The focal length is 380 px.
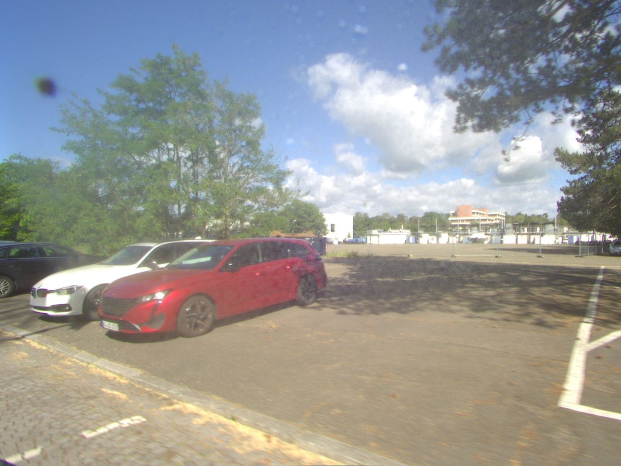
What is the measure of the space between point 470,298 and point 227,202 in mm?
14238

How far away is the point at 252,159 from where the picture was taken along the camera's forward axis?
69.8 ft

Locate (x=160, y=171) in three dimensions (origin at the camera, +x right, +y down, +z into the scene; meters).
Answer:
(-6.38, -2.50, 16.77)

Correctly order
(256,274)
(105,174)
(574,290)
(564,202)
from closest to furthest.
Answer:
(256,274) < (574,290) < (105,174) < (564,202)

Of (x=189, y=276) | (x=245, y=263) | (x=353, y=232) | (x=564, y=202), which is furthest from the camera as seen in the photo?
(x=564, y=202)

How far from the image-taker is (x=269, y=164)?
23953mm

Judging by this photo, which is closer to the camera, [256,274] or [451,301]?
[256,274]

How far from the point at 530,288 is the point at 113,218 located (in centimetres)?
1579

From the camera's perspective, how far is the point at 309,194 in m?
23.1

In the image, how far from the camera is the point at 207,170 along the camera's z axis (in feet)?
68.9

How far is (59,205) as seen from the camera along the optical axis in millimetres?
15631

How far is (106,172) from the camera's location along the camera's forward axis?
17.5 meters

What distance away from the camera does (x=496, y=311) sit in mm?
7080

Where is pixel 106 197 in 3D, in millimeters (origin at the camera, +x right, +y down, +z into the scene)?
(-9256, -1525, 18062)

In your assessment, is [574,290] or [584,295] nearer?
[584,295]

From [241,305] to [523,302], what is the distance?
580 centimetres

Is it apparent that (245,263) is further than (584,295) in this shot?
No

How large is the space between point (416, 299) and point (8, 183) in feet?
316

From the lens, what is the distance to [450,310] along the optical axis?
726cm

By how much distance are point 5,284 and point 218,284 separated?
25.8 ft

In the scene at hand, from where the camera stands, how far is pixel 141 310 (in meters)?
5.56

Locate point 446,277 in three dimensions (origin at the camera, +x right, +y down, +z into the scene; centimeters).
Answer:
(441, 137, 1202)

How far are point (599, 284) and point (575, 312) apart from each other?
14.0 ft
